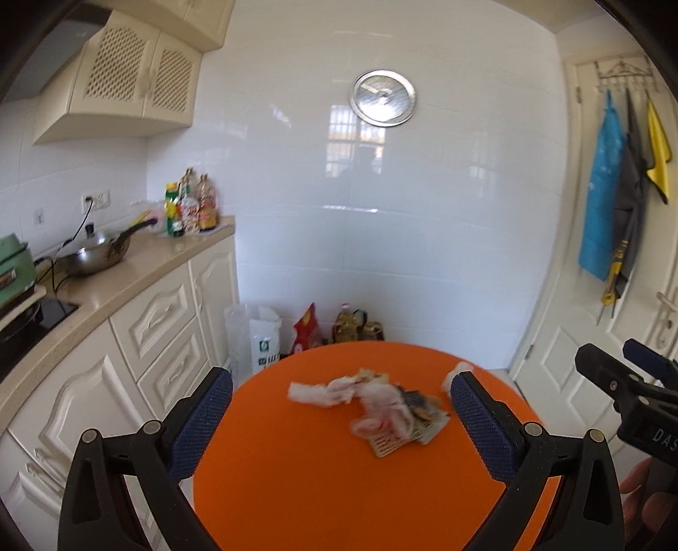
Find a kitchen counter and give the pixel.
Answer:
(140, 266)

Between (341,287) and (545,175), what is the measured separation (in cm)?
143.8

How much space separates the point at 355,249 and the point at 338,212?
223mm

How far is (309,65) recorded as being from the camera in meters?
1.04

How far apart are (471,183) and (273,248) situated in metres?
1.18

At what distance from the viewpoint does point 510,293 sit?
4.536ft

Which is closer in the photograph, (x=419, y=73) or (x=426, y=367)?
(x=426, y=367)

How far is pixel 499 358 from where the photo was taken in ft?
5.22

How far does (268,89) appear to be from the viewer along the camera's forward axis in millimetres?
1121

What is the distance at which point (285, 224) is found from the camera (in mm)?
1434

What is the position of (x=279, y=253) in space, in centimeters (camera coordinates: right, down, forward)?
(-31.9, -16.8, 151.0)

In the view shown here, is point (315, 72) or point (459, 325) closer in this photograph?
point (315, 72)

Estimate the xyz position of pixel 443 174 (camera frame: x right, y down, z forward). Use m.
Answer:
(0.568, -0.559, 1.201)

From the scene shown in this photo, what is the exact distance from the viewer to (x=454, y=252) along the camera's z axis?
1355mm

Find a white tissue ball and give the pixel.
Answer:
(458,369)

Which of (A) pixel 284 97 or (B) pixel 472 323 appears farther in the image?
(B) pixel 472 323

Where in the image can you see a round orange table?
(321,479)

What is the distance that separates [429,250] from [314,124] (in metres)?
0.92

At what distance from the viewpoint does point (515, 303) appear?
55.07 inches

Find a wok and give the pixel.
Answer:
[93, 254]

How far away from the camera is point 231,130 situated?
123.9cm
